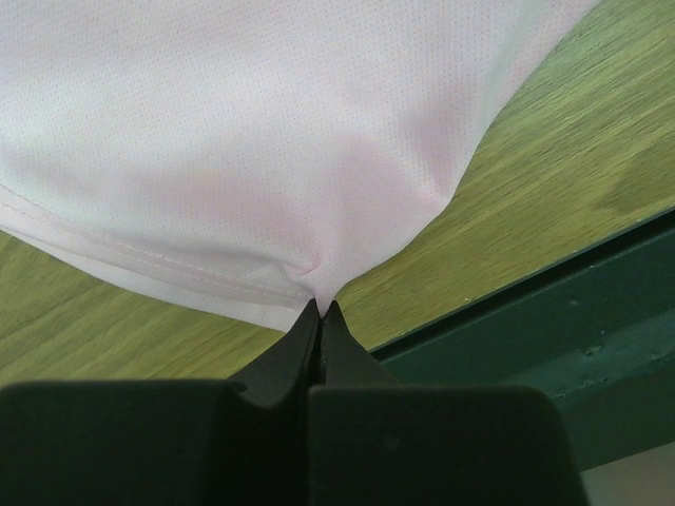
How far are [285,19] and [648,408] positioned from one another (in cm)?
23.6

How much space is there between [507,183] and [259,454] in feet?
0.44

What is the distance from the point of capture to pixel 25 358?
0.20 m

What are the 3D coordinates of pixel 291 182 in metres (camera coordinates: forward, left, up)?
(0.145, 0.017, 0.026)

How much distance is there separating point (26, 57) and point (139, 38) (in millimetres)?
38

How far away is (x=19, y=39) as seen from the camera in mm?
129

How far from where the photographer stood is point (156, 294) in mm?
176

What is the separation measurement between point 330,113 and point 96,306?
0.438 feet

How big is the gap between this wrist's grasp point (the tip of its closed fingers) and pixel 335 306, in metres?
0.01

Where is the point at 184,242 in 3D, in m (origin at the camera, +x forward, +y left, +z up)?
(0.158, 0.060, 0.006)

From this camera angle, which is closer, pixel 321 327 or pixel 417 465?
pixel 417 465

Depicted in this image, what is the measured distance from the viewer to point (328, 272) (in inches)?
6.30

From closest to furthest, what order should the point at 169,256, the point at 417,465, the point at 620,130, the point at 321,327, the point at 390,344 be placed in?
the point at 417,465 → the point at 321,327 → the point at 620,130 → the point at 169,256 → the point at 390,344

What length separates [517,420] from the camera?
0.03 meters

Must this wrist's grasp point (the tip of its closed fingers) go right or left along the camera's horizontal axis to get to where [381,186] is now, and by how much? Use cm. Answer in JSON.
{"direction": "right", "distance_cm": 2.1}

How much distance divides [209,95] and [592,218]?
0.482 feet

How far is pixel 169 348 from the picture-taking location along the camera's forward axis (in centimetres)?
19.2

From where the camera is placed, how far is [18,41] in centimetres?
13.0

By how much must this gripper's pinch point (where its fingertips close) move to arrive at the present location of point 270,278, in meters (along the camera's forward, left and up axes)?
(0.017, 0.022, 0.010)

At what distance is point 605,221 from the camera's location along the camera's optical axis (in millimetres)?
158

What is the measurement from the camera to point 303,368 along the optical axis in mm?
85

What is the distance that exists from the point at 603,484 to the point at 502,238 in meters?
0.17

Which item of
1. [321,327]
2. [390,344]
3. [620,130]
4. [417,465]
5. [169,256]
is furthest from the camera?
[390,344]

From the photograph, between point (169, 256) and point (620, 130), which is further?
point (169, 256)

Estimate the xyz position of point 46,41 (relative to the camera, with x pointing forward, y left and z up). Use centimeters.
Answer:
(12.9, 9.3, 6.9)

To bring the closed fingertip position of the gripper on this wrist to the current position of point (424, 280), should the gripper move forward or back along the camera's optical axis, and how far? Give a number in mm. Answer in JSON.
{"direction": "forward", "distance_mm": 23}

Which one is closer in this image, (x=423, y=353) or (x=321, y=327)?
(x=321, y=327)
